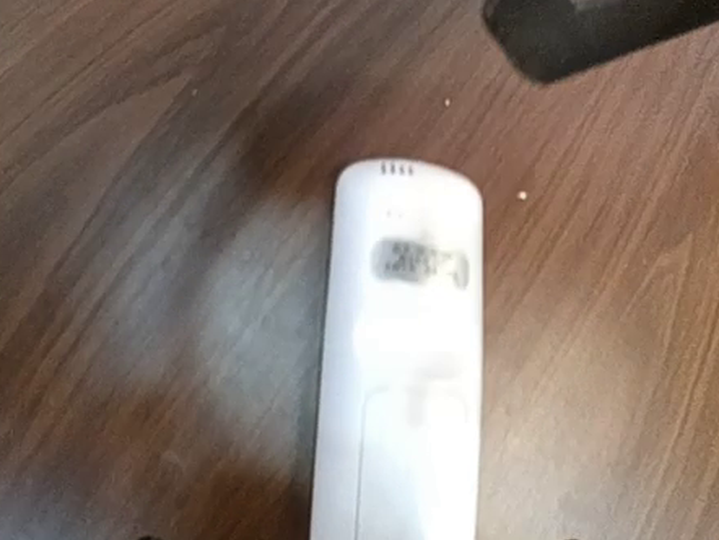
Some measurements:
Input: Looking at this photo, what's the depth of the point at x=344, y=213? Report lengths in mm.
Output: 157
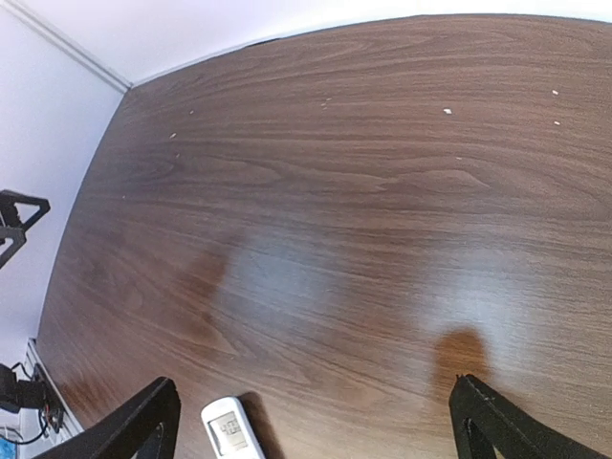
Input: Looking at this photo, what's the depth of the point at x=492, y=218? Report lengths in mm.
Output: 230
